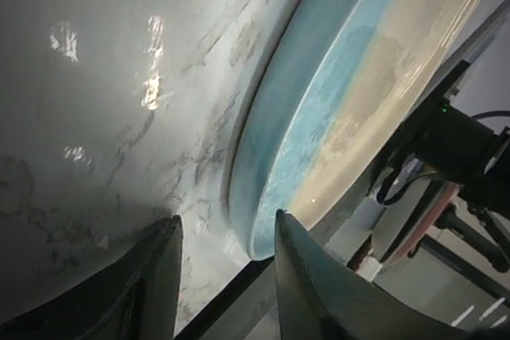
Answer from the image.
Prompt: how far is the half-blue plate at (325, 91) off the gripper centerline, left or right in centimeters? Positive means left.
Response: -4

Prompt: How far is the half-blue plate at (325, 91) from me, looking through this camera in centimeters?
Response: 19

